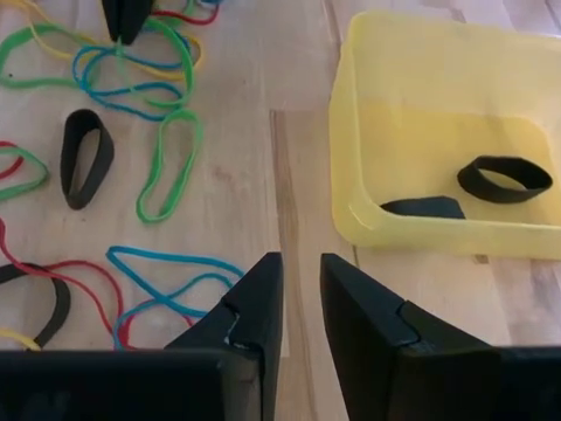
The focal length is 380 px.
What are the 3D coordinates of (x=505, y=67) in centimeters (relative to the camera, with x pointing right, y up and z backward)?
(14.4, 9.2, -24.5)

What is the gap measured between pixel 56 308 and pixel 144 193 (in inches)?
2.92

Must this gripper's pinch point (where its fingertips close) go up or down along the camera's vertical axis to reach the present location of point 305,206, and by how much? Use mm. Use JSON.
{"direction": "up", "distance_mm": 21}

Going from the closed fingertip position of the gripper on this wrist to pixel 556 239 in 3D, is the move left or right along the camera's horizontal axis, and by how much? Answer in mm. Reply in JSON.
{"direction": "right", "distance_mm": 126}

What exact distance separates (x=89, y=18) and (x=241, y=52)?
0.11 m

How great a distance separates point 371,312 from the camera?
7.4 centimetres

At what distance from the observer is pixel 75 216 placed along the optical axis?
8.22 inches

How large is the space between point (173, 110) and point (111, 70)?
51mm

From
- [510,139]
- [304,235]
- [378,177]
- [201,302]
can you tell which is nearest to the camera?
[201,302]

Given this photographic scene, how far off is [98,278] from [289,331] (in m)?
0.10

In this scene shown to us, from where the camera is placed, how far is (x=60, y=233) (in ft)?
0.67

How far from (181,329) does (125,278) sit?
1.58 inches

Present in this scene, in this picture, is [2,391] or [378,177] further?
[378,177]

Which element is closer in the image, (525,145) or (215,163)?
(215,163)

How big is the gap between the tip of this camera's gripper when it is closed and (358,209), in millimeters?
77

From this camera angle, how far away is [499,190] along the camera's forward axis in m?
0.24

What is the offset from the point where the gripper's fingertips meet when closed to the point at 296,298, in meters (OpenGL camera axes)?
(0.000, -0.030, -0.102)

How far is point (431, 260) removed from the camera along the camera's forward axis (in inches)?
9.15

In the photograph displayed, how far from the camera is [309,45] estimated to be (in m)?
0.28

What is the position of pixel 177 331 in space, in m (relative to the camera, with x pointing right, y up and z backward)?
(-0.053, -0.062, -0.195)

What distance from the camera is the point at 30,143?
22.1 cm

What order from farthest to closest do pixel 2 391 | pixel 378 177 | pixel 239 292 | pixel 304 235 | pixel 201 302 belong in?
1. pixel 378 177
2. pixel 304 235
3. pixel 201 302
4. pixel 239 292
5. pixel 2 391

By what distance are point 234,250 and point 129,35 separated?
149mm

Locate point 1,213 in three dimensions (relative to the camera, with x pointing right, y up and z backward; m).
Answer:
(-0.152, -0.002, -0.203)

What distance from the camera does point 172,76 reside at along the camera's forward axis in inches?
9.98

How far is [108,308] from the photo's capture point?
19.4cm

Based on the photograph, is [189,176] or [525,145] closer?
[189,176]
